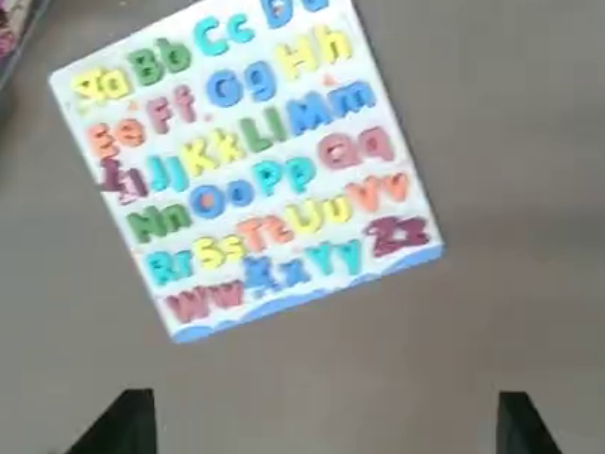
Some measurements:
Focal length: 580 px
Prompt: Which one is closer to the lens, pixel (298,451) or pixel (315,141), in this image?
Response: Pixel (315,141).

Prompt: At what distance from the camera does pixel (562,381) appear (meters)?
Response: Around 0.565 m.

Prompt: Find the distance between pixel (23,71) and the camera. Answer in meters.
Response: Around 0.581 m.

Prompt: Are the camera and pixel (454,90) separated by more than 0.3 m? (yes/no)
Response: Yes.

